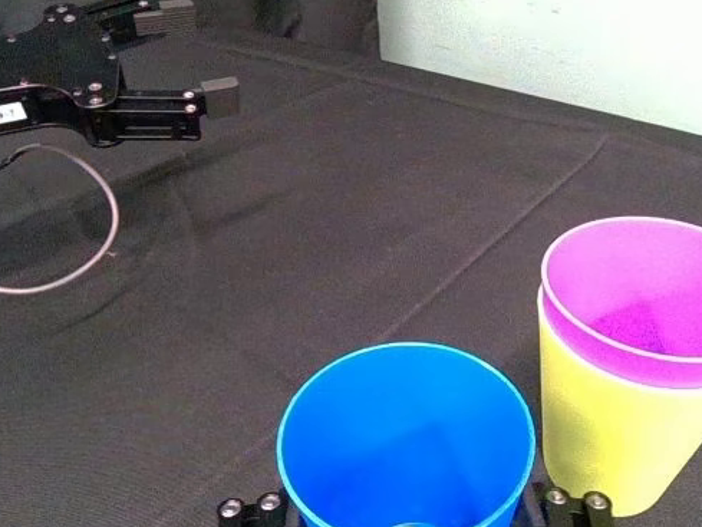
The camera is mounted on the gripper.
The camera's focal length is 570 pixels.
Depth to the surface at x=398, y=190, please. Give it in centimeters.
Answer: Roughly 39.2 cm from the viewpoint.
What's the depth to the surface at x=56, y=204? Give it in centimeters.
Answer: The surface at x=56, y=204 sits about 42.8 cm away.
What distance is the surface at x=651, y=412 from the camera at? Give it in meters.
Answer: The surface at x=651, y=412 sits about 0.146 m away.
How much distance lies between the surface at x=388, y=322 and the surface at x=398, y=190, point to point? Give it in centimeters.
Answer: 13.0 cm or so.
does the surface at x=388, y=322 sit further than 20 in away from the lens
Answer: No
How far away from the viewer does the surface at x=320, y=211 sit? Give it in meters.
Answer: It's 0.381 m away.
